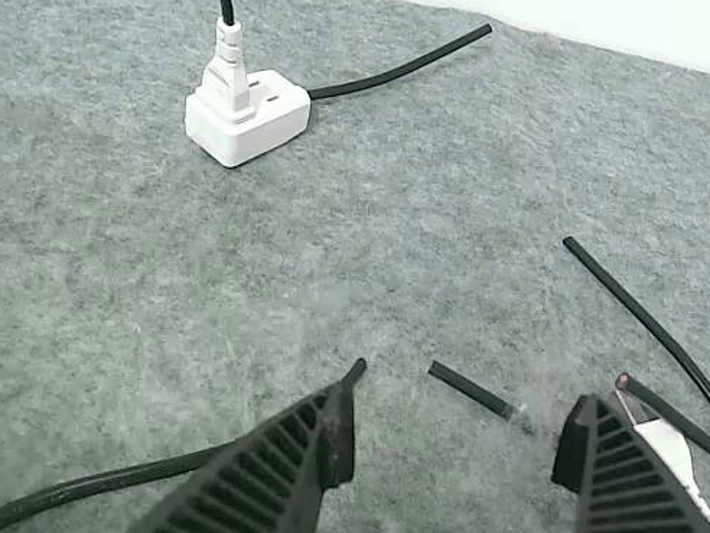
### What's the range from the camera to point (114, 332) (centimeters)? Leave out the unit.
21.4

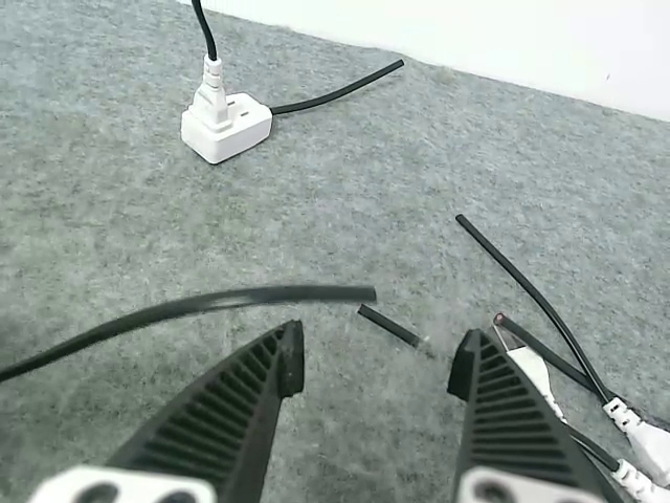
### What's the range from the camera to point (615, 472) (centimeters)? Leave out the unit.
19.2

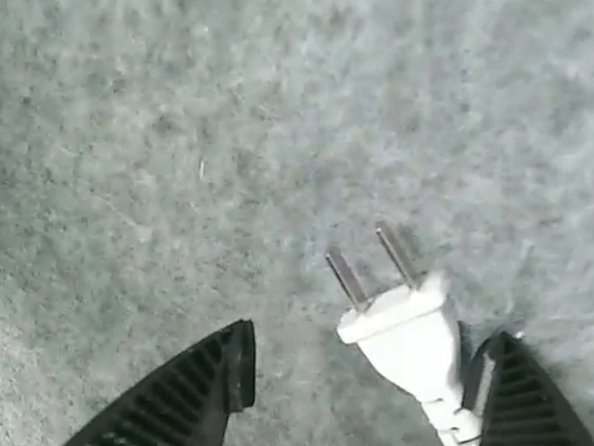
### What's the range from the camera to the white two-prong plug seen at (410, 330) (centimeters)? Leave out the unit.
12.4

